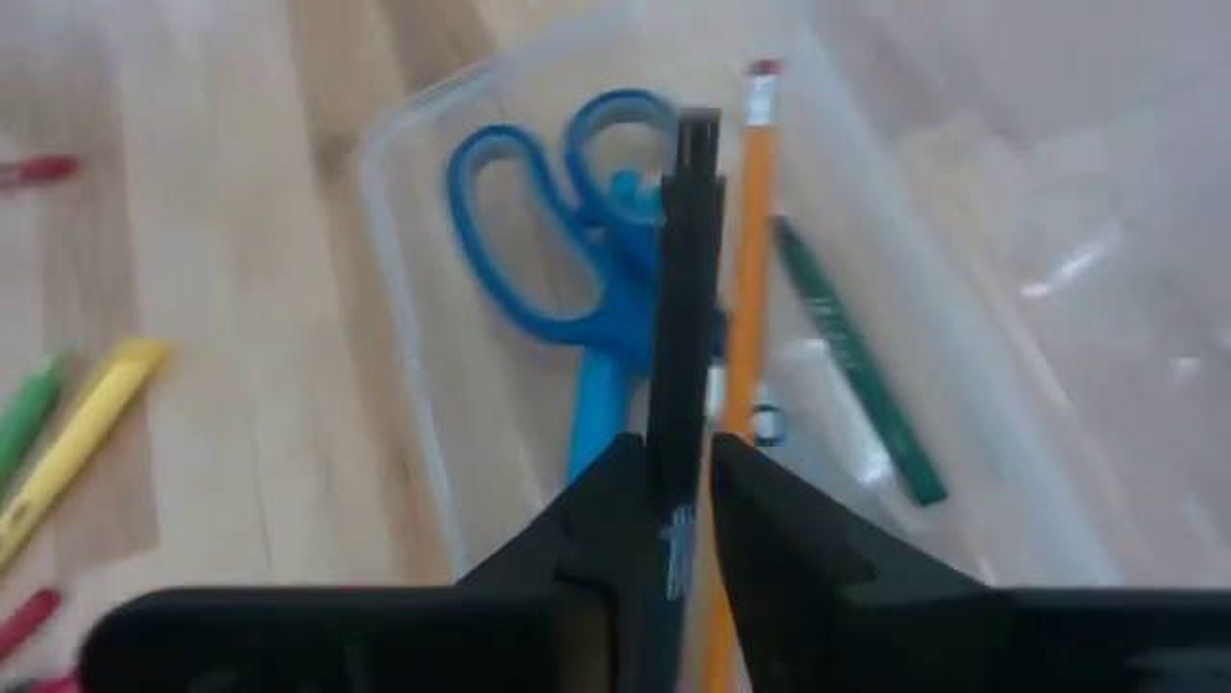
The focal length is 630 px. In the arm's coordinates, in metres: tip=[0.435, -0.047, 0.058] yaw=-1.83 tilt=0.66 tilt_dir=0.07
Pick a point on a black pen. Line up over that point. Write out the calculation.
Black pen: pixel (678, 289)
Where the gripper would land: (678, 459)
Error right in the picture ≈ 0.004 m
Error up in the picture ≈ 0.025 m
Picture right, in the arm's axes = (cos(yaw), sin(yaw)) = (cos(-1.83), sin(-1.83)) = (-0.256, -0.967)
Picture up, in the arm's axes = (-sin(yaw), cos(yaw)) = (0.967, -0.256)
Move = error right × picture right + error up × picture up = 0.004 × (-0.256, -0.967) + 0.025 × (0.967, -0.256) = (0.023, -0.010) m
Target = tip + move = (0.435, -0.047) + (0.023, -0.010) = (0.458, -0.057) m
Length of the move = √(0.023² + (-0.010)²) = 0.025 m
Already lined up (within 0.02 m)? 0.025 ≥ 0.02, so no
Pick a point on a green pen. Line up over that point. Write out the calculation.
Green pen: pixel (862, 389)
Where the gripper would land: (678, 459)
Error right in the picture ≈ 0.040 m
Error up in the picture ≈ 0.024 m
Picture right, in the arm's axes = (cos(yaw), sin(yaw)) = (cos(-1.83), sin(-1.83)) = (-0.256, -0.967)
Picture up, in the arm's axes = (-sin(yaw), cos(yaw)) = (0.967, -0.256)
Move = error right × picture right + error up × picture up = 0.040 × (-0.256, -0.967) + 0.024 × (0.967, -0.256) = (0.013, -0.045) m
Target = tip + move = (0.435, -0.047) + (0.013, -0.045) = (0.448, -0.092) m
Length of the move = √(0.013² + (-0.045)²) = 0.047 m
Already lined up (within 0.02 m)? 0.047 ≥ 0.02, so no
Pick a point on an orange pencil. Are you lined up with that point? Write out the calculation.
Orange pencil: pixel (751, 253)
Where the gripper would land: (678, 459)
Error right in the picture ≈ 0.014 m
Error up in the picture ≈ 0.061 m
Picture right, in the arm's axes = (cos(yaw), sin(yaw)) = (cos(-1.83), sin(-1.83)) = (-0.256, -0.967)
Picture up, in the arm's axes = (-sin(yaw), cos(yaw)) = (0.967, -0.256)
Move = error right × picture right + error up × picture up = 0.014 × (-0.256, -0.967) + 0.061 × (0.967, -0.256) = (0.055, -0.029) m
Target = tip + move = (0.435, -0.047) + (0.055, -0.029) = (0.490, -0.076) m
Length of the move = √(0.055² + (-0.029)²) = 0.062 m
Lined up (within 0.02 m)? 0.062 ≥ 0.02, so no
